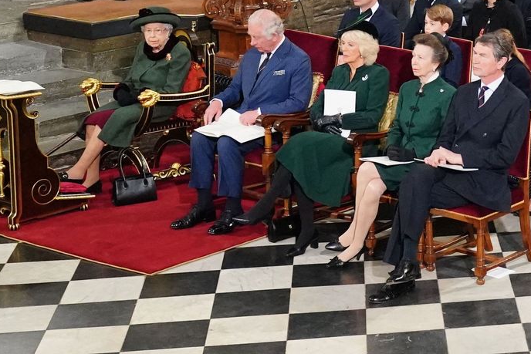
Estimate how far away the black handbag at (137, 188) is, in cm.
835.2
